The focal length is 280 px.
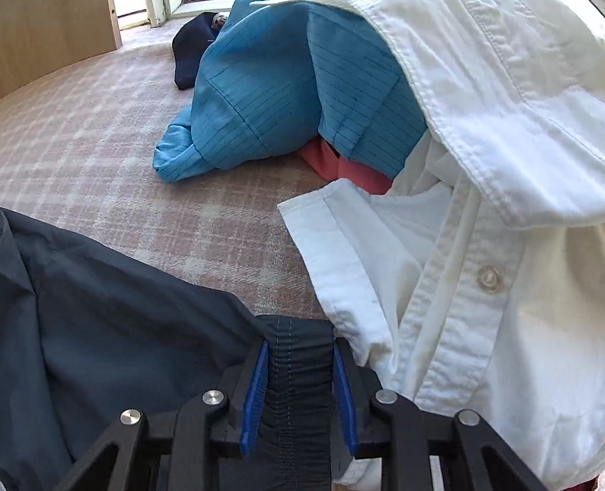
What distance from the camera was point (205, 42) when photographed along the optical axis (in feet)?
0.83

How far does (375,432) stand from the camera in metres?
0.06

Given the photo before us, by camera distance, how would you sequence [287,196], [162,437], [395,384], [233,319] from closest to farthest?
[162,437] → [395,384] → [233,319] → [287,196]

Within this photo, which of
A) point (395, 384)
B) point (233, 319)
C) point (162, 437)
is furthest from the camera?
point (233, 319)

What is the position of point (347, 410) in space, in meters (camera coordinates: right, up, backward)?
(0.014, -0.049, -0.072)

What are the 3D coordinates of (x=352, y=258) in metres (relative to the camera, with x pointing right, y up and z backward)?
(0.023, -0.006, -0.130)

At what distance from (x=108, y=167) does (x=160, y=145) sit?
6.7 cm

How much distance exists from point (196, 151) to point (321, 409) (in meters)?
0.17

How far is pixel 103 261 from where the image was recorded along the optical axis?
0.15m

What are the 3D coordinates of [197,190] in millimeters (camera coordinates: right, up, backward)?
(-75, 41, -189)

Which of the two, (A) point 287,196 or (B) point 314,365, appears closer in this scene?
(B) point 314,365

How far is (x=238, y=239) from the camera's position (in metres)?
0.18

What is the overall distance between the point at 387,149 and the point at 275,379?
0.439 feet

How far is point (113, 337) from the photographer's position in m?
0.14

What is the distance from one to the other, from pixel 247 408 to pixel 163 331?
97 mm

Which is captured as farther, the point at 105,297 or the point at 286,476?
the point at 105,297

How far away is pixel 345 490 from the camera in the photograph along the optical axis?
0.366ft

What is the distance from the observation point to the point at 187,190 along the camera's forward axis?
189 millimetres

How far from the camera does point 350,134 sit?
0.15 meters

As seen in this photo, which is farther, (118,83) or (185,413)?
(118,83)

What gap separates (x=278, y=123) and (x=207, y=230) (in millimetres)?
83

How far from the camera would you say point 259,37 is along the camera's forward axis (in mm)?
138

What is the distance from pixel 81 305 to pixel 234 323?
11.5 centimetres
